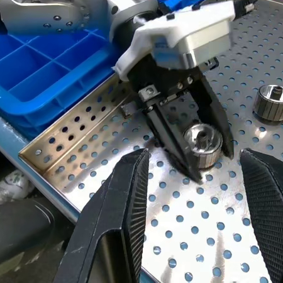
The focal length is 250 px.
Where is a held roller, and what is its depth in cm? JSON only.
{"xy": [200, 141], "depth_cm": 22.6}
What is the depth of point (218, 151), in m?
0.220
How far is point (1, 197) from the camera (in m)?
0.897
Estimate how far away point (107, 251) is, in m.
0.061
